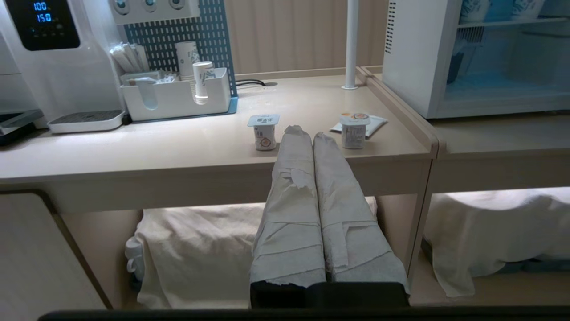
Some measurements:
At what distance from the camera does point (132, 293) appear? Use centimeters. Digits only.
88.8

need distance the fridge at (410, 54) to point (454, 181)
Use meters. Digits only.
0.341

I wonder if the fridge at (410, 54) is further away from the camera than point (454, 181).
Yes.

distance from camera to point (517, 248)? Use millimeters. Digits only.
834

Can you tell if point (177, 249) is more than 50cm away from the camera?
Yes.

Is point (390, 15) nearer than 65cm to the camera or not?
No.

